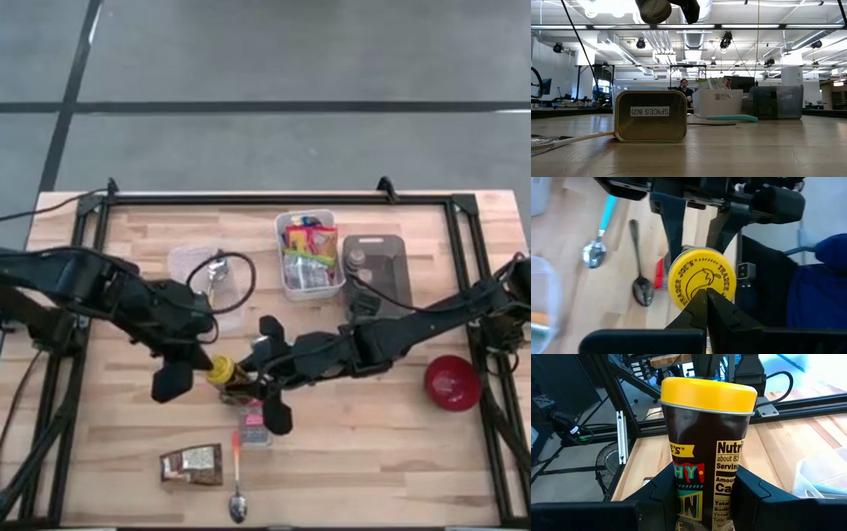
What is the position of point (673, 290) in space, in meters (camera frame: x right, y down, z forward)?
(-0.011, 0.016, 0.108)

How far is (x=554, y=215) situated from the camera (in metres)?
0.31

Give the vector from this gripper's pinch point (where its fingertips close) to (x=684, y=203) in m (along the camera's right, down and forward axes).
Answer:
(-0.015, -0.069, 0.016)

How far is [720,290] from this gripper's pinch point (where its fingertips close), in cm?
1.1

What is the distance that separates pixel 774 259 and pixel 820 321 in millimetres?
329

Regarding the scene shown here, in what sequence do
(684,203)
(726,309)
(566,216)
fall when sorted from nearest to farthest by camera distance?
1. (726,309)
2. (684,203)
3. (566,216)

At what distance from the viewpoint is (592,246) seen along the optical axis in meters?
0.33

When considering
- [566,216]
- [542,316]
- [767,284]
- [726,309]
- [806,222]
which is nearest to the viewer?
[726,309]

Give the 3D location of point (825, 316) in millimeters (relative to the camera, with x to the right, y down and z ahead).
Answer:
(526, 194, 613)

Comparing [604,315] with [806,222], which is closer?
[604,315]

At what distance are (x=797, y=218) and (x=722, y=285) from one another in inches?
4.01

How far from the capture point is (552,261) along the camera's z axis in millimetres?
297

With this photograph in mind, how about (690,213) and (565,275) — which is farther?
(690,213)

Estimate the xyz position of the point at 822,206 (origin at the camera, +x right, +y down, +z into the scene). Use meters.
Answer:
(2.083, -0.954, 2.492)

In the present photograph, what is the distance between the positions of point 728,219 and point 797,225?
2467mm

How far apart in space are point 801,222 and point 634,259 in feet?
8.26

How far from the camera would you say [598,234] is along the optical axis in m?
0.34

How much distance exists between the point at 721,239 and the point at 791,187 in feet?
2.34

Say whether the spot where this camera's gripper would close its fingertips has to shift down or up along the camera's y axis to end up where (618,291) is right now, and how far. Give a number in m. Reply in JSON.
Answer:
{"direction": "down", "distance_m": 0.032}

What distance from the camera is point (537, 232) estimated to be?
0.30 m

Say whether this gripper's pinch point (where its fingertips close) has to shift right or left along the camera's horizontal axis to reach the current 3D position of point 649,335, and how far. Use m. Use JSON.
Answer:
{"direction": "left", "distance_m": 0.019}

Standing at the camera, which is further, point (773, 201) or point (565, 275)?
point (565, 275)

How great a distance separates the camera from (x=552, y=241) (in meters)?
0.30

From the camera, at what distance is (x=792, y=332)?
3.5 centimetres

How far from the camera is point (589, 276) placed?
12.50 inches

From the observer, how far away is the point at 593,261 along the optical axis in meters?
0.32

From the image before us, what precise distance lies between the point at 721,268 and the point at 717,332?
46 mm
